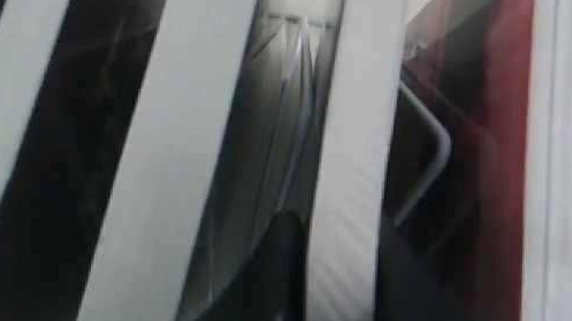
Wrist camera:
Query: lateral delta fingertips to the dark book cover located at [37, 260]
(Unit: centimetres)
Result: Looks like 6.0 cm left.
